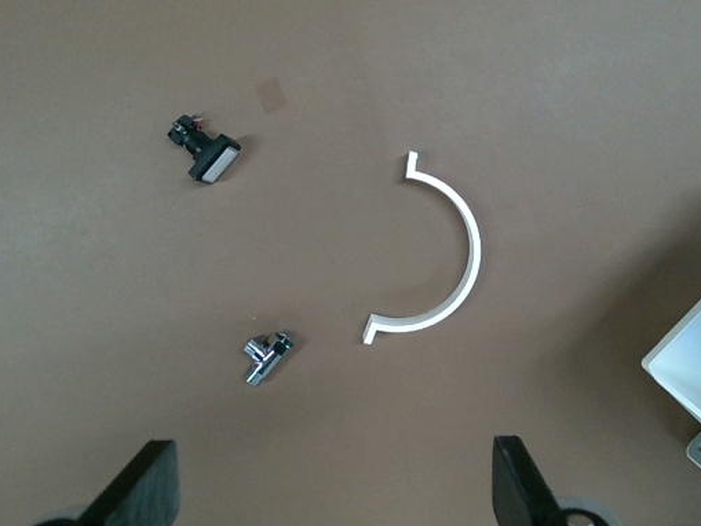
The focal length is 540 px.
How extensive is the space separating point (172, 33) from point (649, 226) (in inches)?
19.92

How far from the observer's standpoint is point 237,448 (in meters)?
0.568

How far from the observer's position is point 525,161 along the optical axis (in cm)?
51.7

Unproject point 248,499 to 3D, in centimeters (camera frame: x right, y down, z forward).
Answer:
(-10.8, 25.1, 57.6)

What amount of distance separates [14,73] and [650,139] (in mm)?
625

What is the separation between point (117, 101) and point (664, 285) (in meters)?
0.576

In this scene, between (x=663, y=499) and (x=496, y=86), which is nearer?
(x=496, y=86)

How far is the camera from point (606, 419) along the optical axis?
1.813ft

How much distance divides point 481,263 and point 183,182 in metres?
0.306

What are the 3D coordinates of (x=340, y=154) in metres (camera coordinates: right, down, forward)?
(-0.009, -0.106, 0.522)

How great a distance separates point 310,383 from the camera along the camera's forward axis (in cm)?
55.6

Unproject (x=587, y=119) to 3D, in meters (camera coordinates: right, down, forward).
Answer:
(0.233, -0.141, 0.509)

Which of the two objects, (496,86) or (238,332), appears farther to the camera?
(238,332)

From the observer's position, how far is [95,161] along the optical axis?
0.530 metres

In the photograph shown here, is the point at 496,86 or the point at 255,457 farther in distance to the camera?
the point at 255,457

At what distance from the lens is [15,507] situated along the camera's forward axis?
0.584 meters

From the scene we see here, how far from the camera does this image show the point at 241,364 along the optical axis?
55.5 centimetres

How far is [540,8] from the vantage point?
49.6cm

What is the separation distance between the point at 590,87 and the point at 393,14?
0.670 feet

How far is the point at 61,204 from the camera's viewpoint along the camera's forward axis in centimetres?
53.7

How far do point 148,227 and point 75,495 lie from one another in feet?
0.979
